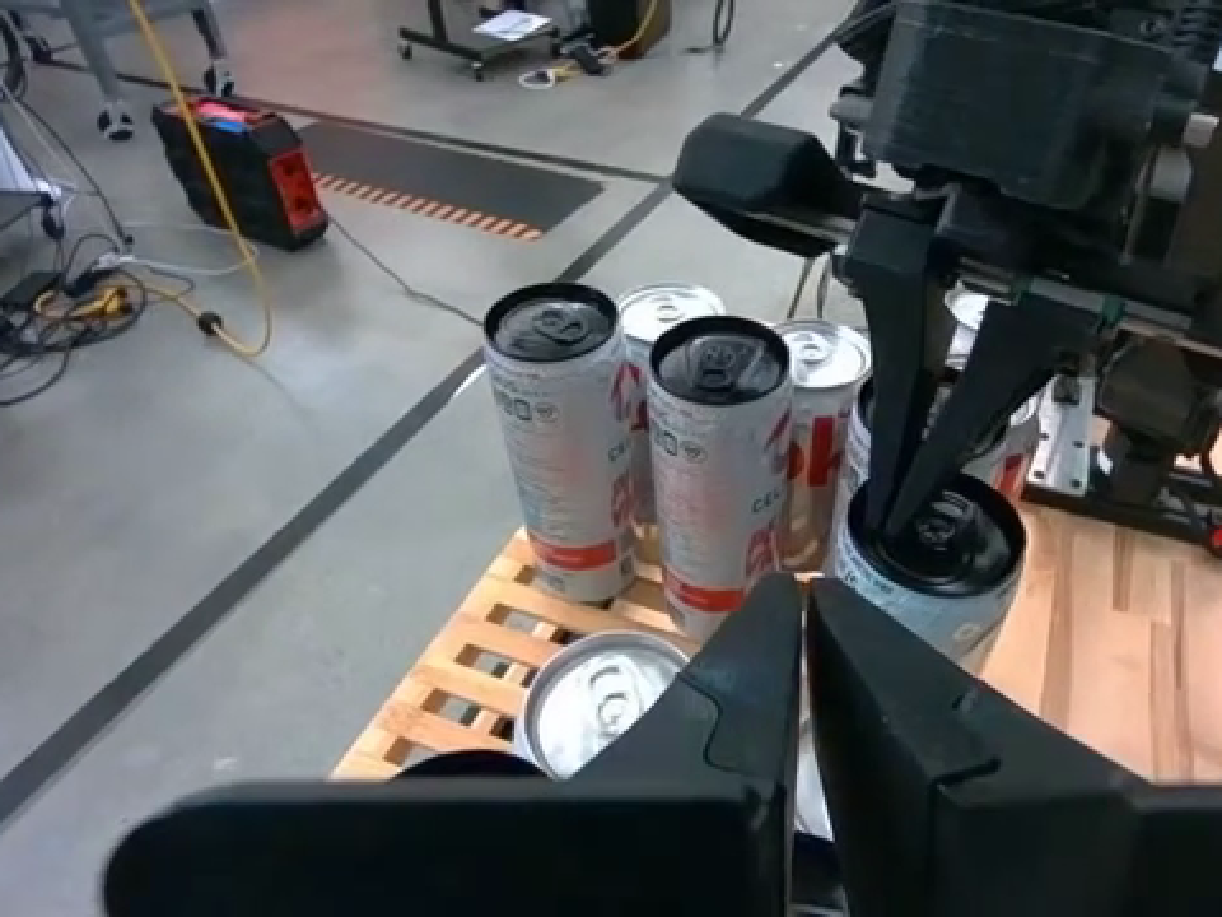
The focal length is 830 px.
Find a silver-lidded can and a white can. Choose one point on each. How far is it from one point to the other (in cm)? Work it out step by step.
Silver-lidded can: at (660, 304), depth ≈ 39.9 cm
White can: at (831, 352), depth ≈ 37.2 cm
Gap across the image ≈ 8.4 cm
Depth gap = 39.9 − 37.2 = 2.7 cm
Straight-line distance = √(gap across the image² + depth gap²) = √(8.4² + 2.7²) = 8.8 cm
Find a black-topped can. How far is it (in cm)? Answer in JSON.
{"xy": [938, 574], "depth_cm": 23.8}
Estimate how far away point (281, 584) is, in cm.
167.8
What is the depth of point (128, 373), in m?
2.18
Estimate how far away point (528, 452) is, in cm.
34.7
